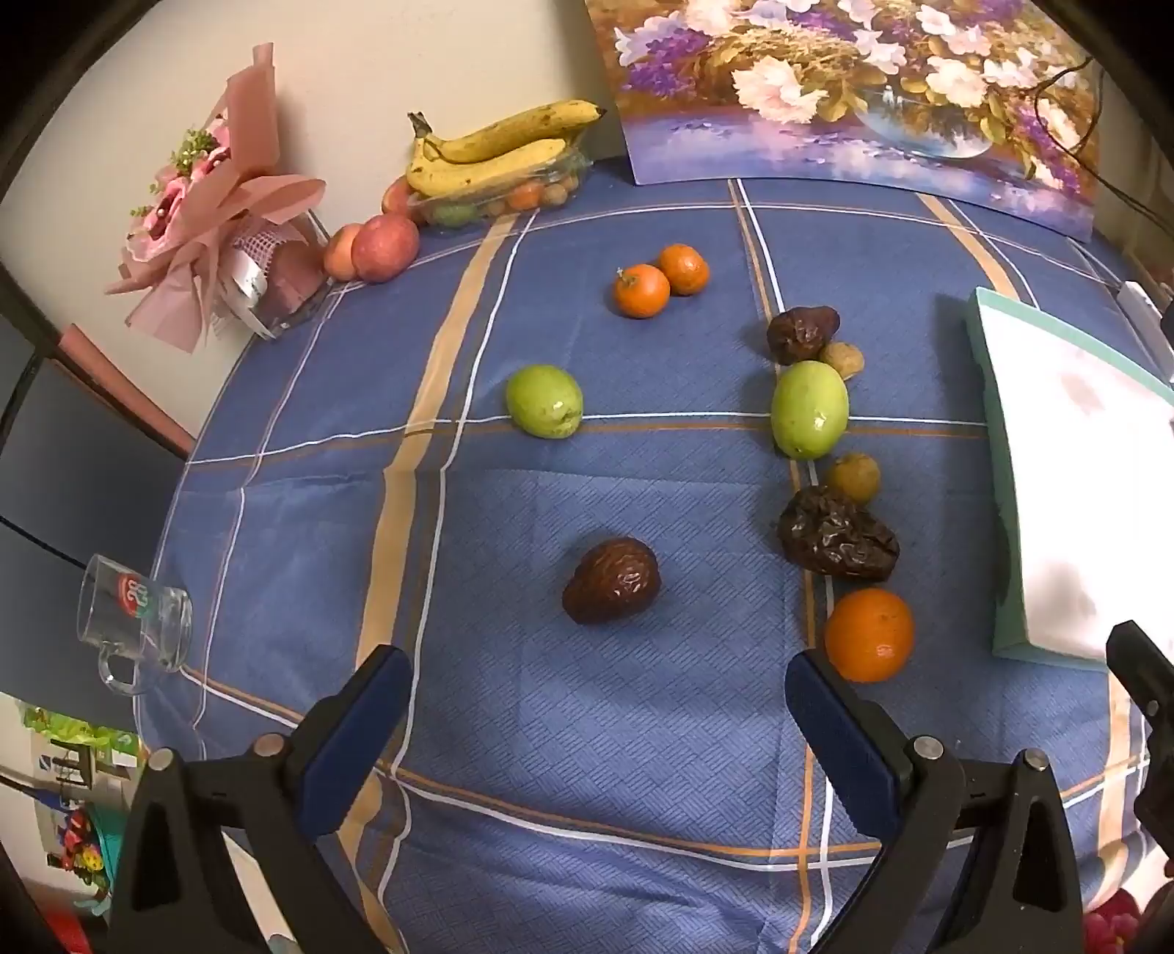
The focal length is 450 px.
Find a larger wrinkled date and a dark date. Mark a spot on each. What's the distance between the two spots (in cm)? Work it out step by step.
Larger wrinkled date: pixel (837, 541), depth ~ 16.2 cm
Dark date: pixel (611, 580), depth ~ 18.0 cm
Offset across the image ~ 9.2 cm
Depth offset = 18.0 - 16.2 = 1.8 cm
Straight-line distance = sqrt(offset across the image**2 + depth offset**2) = sqrt(9.2**2 + 1.8**2) = 9.4 cm
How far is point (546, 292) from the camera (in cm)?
30.1
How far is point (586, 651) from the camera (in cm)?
19.5
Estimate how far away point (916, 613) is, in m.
0.16
